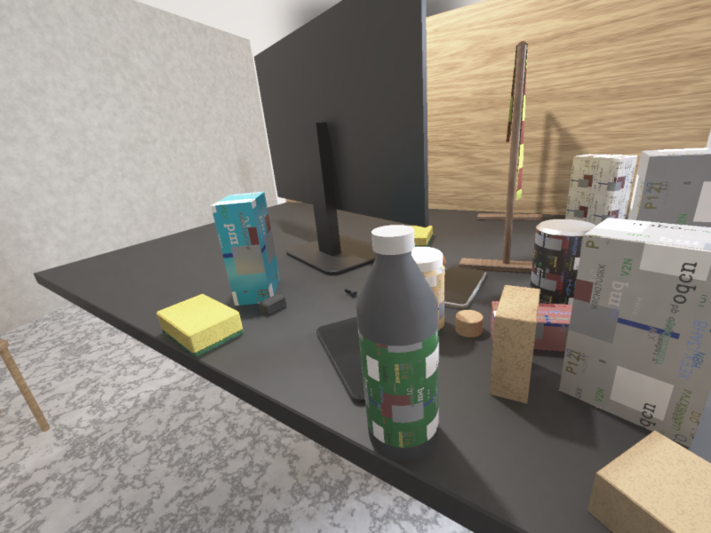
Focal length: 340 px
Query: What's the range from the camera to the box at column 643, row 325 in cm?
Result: 27
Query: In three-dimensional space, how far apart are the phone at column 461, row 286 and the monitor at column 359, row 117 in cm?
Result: 33
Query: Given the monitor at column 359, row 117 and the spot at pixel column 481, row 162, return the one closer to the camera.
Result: monitor at column 359, row 117
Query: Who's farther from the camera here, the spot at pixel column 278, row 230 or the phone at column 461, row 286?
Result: spot at pixel column 278, row 230
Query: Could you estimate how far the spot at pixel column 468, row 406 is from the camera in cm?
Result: 33
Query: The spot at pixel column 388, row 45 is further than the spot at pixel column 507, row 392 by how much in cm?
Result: 16
